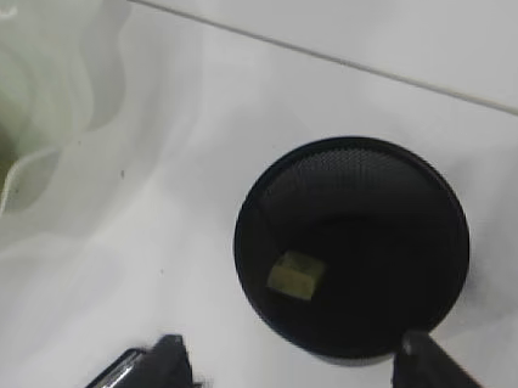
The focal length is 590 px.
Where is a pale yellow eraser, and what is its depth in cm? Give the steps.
Pixel: (297, 276)
Edge pixels: (274, 265), (316, 284)
Size in pixels = sqrt((316 - 274)^2 + (284 - 265)^2) = 46 px
True size: about 2.2 cm
Depth = focal length * true size / size in pixels = 590 * 2.2 / 46 = 28.2 cm
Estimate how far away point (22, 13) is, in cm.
36.3
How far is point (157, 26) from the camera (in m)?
0.366
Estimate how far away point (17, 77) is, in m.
0.362
